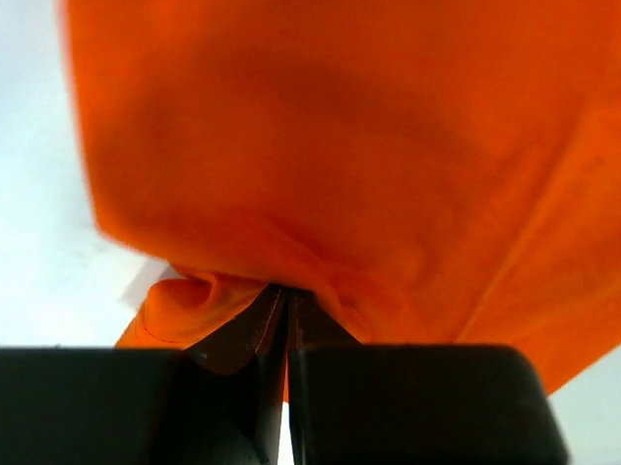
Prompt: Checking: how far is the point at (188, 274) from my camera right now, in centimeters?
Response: Approx. 15.3 centimeters.

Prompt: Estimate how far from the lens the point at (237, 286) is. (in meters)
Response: Approx. 0.145 meters.

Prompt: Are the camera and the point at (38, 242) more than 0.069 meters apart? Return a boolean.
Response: True

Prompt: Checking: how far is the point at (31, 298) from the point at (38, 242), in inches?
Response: Approx. 1.5 inches.

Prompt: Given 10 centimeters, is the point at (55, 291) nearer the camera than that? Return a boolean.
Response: False

